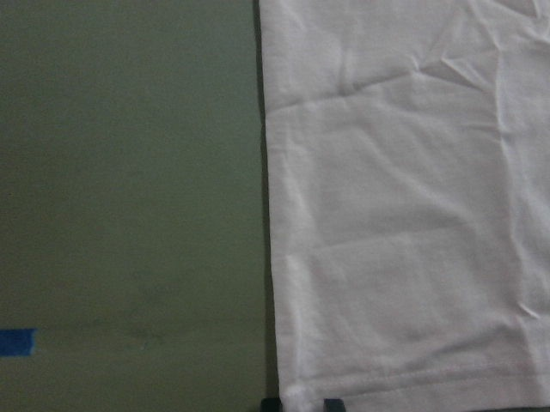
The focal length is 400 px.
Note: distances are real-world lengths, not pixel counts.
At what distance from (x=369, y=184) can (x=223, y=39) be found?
8.6 cm

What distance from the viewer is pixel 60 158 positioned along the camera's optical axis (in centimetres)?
15.6

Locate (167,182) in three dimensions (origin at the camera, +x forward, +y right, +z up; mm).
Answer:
(160, -43, 10)

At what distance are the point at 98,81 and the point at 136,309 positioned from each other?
0.092 meters

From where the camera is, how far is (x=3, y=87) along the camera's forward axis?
155 mm

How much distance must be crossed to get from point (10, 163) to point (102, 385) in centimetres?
9.3

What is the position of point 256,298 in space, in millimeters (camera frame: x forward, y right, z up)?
(162, -8, -36)

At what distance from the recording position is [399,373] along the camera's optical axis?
16.5cm

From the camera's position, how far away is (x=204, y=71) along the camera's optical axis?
165 mm

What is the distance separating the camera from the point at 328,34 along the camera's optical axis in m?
0.172

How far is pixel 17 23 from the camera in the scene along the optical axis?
0.516ft

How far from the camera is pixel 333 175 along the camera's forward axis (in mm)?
169

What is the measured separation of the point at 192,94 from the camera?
0.164 meters

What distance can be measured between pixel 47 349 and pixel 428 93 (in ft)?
0.614

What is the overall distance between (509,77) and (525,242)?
2.92 inches

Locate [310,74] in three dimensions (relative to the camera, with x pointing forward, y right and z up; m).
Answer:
(0.170, 0.015, 0.057)

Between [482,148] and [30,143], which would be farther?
[482,148]

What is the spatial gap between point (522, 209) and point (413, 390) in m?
0.092

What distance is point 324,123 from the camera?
16.9 cm
